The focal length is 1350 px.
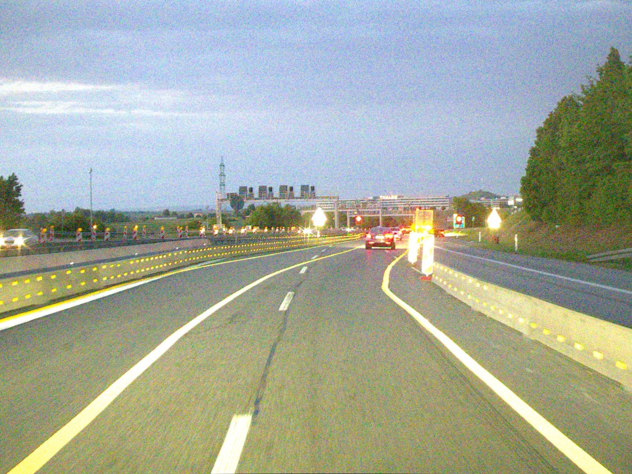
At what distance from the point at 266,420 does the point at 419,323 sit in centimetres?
1054

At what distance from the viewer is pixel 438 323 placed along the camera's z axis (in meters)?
20.7

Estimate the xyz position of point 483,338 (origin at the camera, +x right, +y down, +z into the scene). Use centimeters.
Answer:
(224, 135, 1815)

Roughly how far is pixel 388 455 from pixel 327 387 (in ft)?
12.2

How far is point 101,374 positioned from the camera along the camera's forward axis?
44.1 feet

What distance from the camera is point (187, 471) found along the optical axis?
27.4ft

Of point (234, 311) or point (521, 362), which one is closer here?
point (521, 362)

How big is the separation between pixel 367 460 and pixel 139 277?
26359 millimetres

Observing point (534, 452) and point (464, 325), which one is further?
point (464, 325)

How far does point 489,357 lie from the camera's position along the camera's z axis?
15611 mm

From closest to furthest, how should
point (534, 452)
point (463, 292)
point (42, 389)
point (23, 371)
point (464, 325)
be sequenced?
point (534, 452) → point (42, 389) → point (23, 371) → point (464, 325) → point (463, 292)

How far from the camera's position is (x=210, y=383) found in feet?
41.8

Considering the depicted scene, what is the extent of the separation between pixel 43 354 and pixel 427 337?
17.8 feet

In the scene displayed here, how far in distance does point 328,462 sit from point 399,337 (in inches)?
380

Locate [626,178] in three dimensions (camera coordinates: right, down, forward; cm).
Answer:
(1720, -322, 7498)

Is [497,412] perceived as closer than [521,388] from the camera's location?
Yes

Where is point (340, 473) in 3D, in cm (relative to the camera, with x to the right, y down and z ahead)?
(15, 143, 825)

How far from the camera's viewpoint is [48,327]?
1904 centimetres

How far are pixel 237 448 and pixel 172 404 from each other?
222cm

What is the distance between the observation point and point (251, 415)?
10753 millimetres

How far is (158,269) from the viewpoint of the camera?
125ft

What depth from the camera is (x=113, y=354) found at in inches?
603

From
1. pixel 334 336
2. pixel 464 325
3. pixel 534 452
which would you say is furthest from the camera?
pixel 464 325
